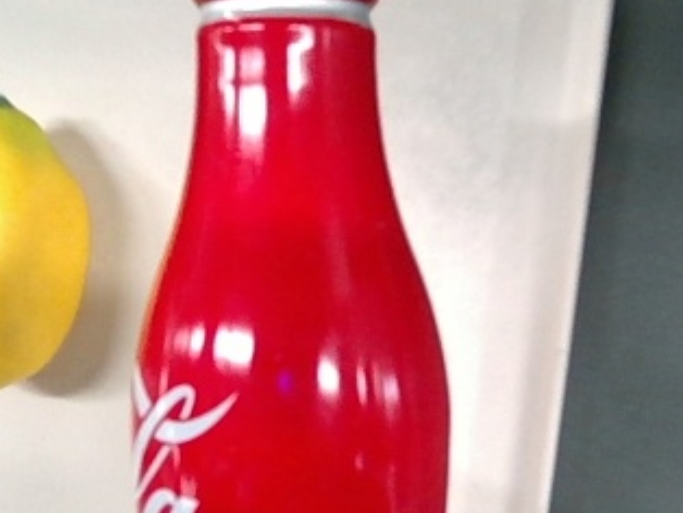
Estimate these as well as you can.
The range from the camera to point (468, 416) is 25.9 centimeters.
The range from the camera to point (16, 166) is 23.0 centimeters.
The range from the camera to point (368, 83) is 11.4 centimeters.
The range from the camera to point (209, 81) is 11.2 centimeters.
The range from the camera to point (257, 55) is 10.8 centimeters.
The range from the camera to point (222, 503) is 10.6 centimeters.
